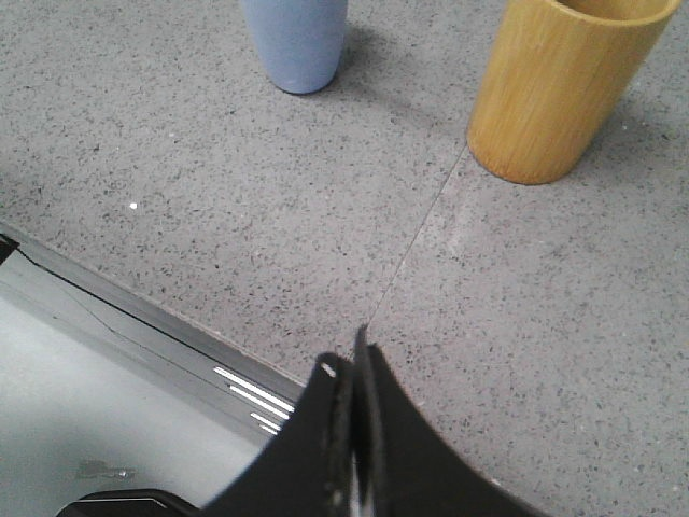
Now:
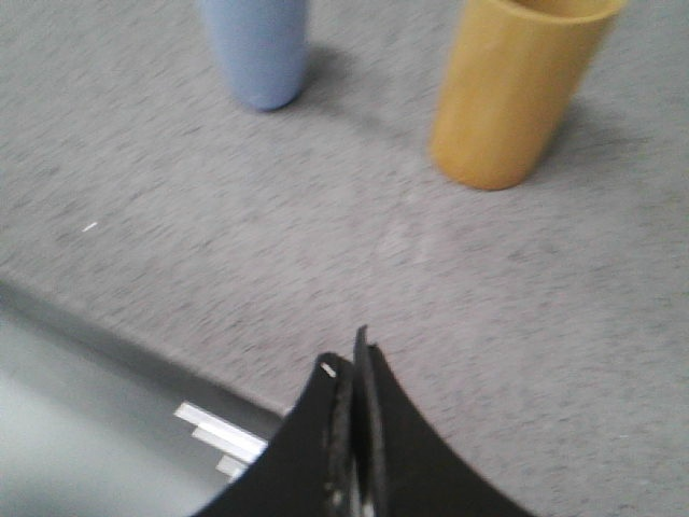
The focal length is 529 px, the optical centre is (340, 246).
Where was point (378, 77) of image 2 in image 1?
[419, 61]
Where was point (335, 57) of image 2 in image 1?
[372, 39]
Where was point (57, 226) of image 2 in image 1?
[99, 205]
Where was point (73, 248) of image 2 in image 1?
[115, 228]
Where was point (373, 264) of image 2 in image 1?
[410, 256]
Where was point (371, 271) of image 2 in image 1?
[409, 263]
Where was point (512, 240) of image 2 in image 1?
[553, 237]
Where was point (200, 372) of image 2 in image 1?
[239, 356]
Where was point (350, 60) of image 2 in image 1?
[387, 43]
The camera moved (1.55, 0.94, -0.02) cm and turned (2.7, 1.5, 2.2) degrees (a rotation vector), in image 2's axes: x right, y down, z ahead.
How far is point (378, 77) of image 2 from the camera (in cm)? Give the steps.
Same point in image 1: (419, 61)
Lens distortion: small
With the camera's turn undone = (419, 61) rotated by (-2.7, -1.5, -2.2) degrees = (397, 87)
Disparity in x = 397 − 378 = 19 px
Pixels from centre = 397 − 340 = 57 px
Depth = (focal length × move right − pixels from centre × move ahead) ÷ disparity = (529 × 1.55 − 57 × (-0.02)) ÷ 19 = (819.95 − (-1.14)) ÷ 19 = 821.09 ÷ 19 = 43.2 cm
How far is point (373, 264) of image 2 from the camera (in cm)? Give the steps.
Same point in image 1: (410, 256)
Lens distortion: small
With the camera's turn undone = (410, 256) rotated by (-2.7, -1.5, -2.2) degrees = (397, 278)
Disparity in x = 397 − 373 = 24 px
Pixels from centre = 397 − 340 = 57 px
Depth = (focal length × move right − pixels from centre × move ahead) ÷ disparity = (529 × 1.55 − 57 × (-0.02)) ÷ 24 = (819.95 − (-1.14)) ÷ 24 = 821.09 ÷ 24 = 34.2 cm
